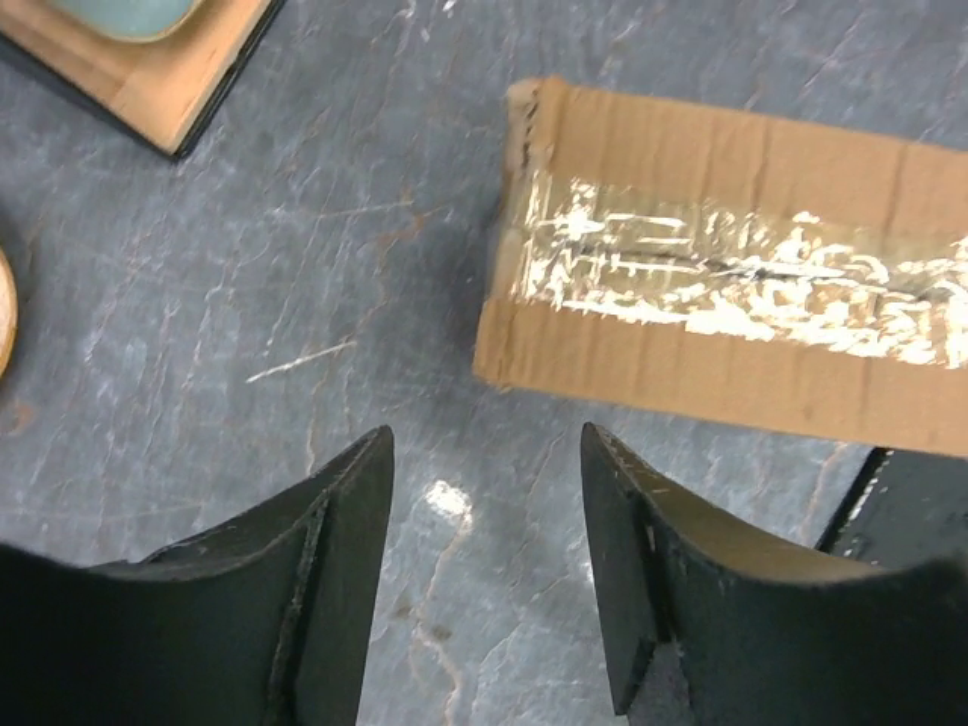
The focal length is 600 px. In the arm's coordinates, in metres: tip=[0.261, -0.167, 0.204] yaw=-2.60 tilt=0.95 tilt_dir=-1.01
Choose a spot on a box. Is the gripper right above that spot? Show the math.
Box: at (723, 265)
Spot straight below the gripper: (500, 421)
Error right in the picture ≈ 0.083 m
Error up in the picture ≈ 0.058 m
Picture right, in the arm's axes = (cos(yaw), sin(yaw)) = (cos(-2.60), sin(-2.60)) = (-0.857, -0.516)
Picture up, in the arm's axes = (-sin(yaw), cos(yaw)) = (0.516, -0.857)
Move = error right × picture right + error up × picture up = 0.083 × (-0.857, -0.516) + 0.058 × (0.516, -0.857) = (-0.041, -0.093) m
New position = tip + move = (0.261, -0.167) + (-0.041, -0.093) = (0.220, -0.260) m
Distance to move = √((-0.041)² + (-0.093)²) = 0.102 m
Lined up (within 0.02 m)? 0.102 ≥ 0.02, so no
